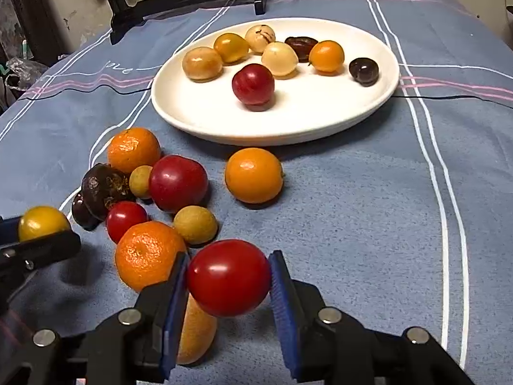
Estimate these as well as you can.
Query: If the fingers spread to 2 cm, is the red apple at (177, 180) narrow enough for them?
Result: No
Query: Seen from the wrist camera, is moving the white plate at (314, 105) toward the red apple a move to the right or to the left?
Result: Left
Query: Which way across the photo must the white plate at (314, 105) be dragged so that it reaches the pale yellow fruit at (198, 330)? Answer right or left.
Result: Left
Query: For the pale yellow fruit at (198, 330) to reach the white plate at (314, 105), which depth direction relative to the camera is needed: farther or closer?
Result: Farther
